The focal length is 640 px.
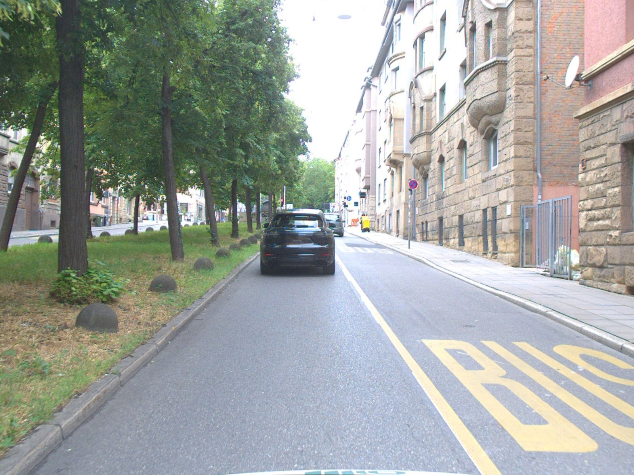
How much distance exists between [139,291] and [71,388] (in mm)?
5502

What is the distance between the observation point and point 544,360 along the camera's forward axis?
7.44m

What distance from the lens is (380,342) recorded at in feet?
26.9

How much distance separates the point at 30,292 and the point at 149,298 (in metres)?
1.85

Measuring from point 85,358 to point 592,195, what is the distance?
39.3ft

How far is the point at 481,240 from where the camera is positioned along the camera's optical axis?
23.7 meters

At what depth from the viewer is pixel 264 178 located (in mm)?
39357

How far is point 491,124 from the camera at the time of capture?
73.9 ft

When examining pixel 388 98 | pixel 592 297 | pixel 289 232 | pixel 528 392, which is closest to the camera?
pixel 528 392

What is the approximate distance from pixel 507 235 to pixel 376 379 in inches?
606

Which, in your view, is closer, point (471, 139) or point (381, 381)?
point (381, 381)

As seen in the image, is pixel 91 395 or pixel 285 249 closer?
pixel 91 395

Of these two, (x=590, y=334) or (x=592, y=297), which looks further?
(x=592, y=297)

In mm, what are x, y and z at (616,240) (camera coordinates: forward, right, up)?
(13386, 6288, -57)

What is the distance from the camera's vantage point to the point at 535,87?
1998cm

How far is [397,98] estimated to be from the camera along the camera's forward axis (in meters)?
43.6

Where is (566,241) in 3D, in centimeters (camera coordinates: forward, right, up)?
(1664, 651, -10)

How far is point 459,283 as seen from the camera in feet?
50.4

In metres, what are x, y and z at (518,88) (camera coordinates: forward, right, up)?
(19.82, 6.26, 4.43)

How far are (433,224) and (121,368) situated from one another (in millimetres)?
27276

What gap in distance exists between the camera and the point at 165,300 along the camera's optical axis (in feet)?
33.6

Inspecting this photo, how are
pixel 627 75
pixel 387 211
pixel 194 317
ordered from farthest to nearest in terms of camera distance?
pixel 387 211
pixel 627 75
pixel 194 317

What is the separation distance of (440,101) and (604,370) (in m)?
25.8
